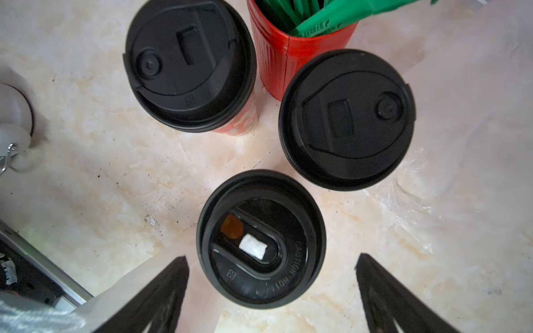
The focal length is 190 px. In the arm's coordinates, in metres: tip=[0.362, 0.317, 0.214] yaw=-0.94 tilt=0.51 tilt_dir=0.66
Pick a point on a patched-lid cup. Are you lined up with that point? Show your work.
Patched-lid cup: pixel (260, 239)
Where the gripper would land: (269, 251)
Offset right in the picture ≈ -0.006 m
Offset up in the picture ≈ 0.007 m
Picture right, in the arm's axes = (cos(yaw), sin(yaw)) = (cos(-0.94), sin(-0.94)) = (0.590, -0.808)
Picture up, in the arm's axes = (-sin(yaw), cos(yaw)) = (0.808, 0.590)
Move = offset right × picture right + offset up × picture up = -0.006 × (0.590, -0.808) + 0.007 × (0.808, 0.590) = (0.002, 0.009) m
New position = tip + move = (0.362, 0.317) + (0.002, 0.009) = (0.364, 0.326) m
Distance to move = √(0.002² + 0.009²) = 0.009 m
Lined up (within 0.02 m)? 0.009 < 0.02, so yes
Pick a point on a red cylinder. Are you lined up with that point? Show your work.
Red cylinder: pixel (276, 57)
Where the gripper would land: (269, 251)
Offset right in the picture ≈ 0.005 m
Offset up in the picture ≈ 0.147 m
Picture right, in the arm's axes = (cos(yaw), sin(yaw)) = (cos(-0.94), sin(-0.94)) = (0.590, -0.808)
Picture up, in the arm's axes = (-sin(yaw), cos(yaw)) = (0.808, 0.590)
Move = offset right × picture right + offset up × picture up = 0.005 × (0.590, -0.808) + 0.147 × (0.808, 0.590) = (0.122, 0.083) m
New position = tip + move = (0.362, 0.317) + (0.122, 0.083) = (0.484, 0.400) m
Distance to move = √(0.122² + 0.083²) = 0.148 m
Lined up (within 0.02 m)? 0.148 ≥ 0.02, so no
